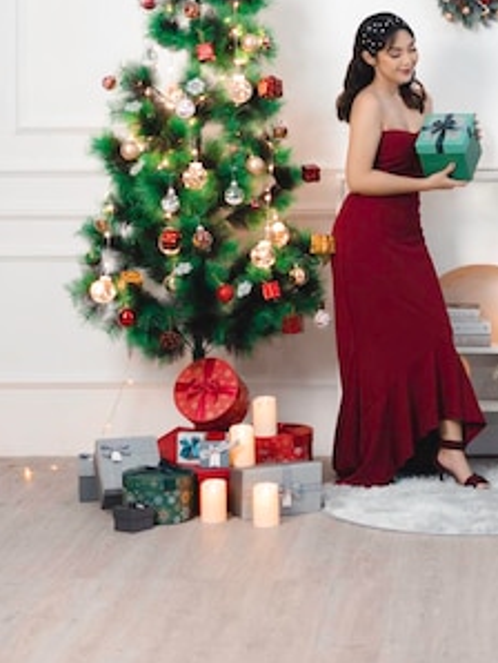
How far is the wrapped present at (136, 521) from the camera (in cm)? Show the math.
Opposite edges: (112, 519), (156, 519)
Actual size ≈ 13.2 cm
Size in the image = 156 - 112 = 44 px
Focal length ≈ 1730 px
Distance = focal length × actual size / size in the image = 1730 × 13.2 / 44 = 519.0 cm
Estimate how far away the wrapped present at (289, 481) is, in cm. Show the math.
Opposite edges: (229, 495), (324, 486)
Actual size ≈ 30.4 cm
Size in the image = √((324 - 229)² + (495 - 486)²) = 95 px
Distance = focal length × actual size / size in the image = 1730 × 30.4 / 95 = 553.6 cm
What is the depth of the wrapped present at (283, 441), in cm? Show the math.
Opposite edges: (255, 443), (313, 443)
Actual size ≈ 19.4 cm
Size in the image = 313 - 255 = 58 px
Distance = focal length × actual size / size in the image = 1730 × 19.4 / 58 = 578.7 cm
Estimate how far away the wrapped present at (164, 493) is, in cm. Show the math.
Opposite edges: (122, 493), (196, 493)
Actual size ≈ 23.4 cm
Size in the image = 196 - 122 = 74 px
Distance = focal length × actual size / size in the image = 1730 × 23.4 / 74 = 547.1 cm
